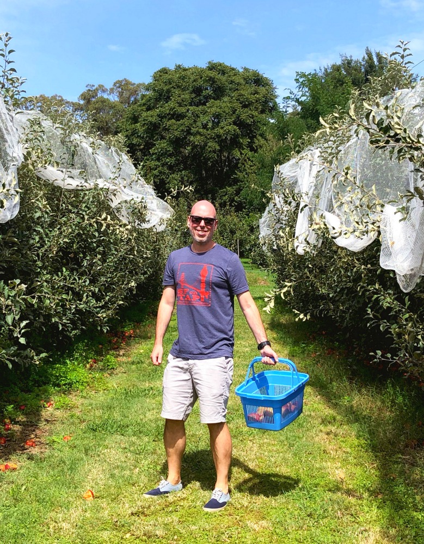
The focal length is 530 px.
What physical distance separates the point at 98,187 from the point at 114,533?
15.1ft

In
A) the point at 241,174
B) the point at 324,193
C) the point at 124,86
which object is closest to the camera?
the point at 324,193

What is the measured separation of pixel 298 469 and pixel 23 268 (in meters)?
3.05

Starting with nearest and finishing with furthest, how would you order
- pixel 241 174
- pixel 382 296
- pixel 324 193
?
pixel 382 296 → pixel 324 193 → pixel 241 174

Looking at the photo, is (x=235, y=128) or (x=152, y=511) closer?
(x=152, y=511)

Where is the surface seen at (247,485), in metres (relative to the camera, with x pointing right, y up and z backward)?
(0.25, -1.51, -3.75)

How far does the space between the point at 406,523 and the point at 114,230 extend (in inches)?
209

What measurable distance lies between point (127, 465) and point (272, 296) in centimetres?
178

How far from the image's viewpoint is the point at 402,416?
187 inches

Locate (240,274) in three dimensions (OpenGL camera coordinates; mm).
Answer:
(192, -16, -3543)

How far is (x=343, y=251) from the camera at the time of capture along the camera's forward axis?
5.47m

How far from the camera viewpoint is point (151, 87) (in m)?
31.2

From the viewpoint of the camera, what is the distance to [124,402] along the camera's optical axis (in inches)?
222

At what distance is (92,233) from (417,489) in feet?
15.7

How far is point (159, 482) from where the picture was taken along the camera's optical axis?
3783 millimetres

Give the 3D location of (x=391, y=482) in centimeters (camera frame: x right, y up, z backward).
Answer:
(124, -145, -367)

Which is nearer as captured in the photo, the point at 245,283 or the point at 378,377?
the point at 245,283

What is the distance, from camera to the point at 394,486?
361 centimetres

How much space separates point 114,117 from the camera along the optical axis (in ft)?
128

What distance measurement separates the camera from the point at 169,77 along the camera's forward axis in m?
30.5

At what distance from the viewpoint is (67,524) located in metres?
3.23

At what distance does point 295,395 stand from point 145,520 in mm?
1211

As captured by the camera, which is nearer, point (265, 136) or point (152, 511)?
point (152, 511)
